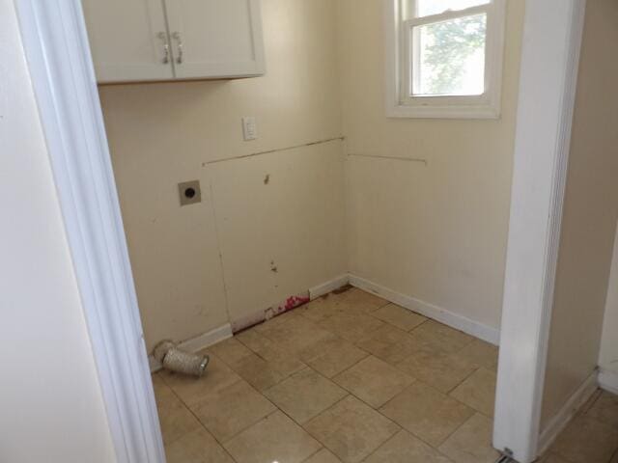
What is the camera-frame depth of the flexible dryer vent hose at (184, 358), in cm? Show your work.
Opposite edges: (153, 349), (205, 370)
Actual span across the line of sight ≈ 27.5 cm
Apparent span = sqrt((205 - 153)^2 + (370 - 349)^2) = 56 px
Focal length ≈ 460 px
Distance from the camera = focal length * actual span / apparent span = 460 * 27.5 / 56 = 225.9 cm
